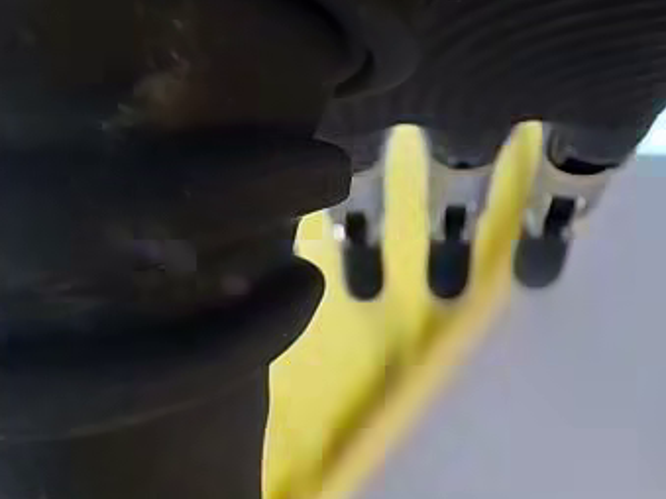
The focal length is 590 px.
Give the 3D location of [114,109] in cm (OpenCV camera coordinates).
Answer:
(-1.7, -1.1, 5.1)

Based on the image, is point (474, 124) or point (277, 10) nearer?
point (277, 10)

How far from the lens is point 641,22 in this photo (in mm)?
82

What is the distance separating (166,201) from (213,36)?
0.55 inches

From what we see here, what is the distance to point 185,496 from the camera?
0.069 m

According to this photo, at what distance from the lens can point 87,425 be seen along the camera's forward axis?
5.9 centimetres

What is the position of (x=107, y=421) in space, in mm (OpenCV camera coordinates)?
(-23, 18, 60)

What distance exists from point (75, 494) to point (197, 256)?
0.100 ft

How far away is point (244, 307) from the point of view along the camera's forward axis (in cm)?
6.7

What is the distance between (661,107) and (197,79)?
0.081 metres

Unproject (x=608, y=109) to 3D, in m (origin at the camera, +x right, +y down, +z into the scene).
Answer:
(0.044, -0.022, 0.097)

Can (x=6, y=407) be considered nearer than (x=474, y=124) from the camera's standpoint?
Yes

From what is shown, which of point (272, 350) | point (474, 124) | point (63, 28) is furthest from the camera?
point (474, 124)

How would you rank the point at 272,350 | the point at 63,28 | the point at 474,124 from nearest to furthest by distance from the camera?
the point at 63,28, the point at 272,350, the point at 474,124

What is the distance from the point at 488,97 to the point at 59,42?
67mm

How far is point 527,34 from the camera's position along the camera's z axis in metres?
0.084

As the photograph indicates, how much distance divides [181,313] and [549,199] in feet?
0.392

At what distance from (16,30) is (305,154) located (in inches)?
1.18

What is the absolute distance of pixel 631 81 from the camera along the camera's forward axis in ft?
0.300

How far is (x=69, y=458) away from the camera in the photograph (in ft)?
0.206

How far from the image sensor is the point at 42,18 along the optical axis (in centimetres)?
4.5

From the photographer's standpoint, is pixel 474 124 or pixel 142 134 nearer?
pixel 142 134

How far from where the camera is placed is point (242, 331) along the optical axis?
6.5 centimetres
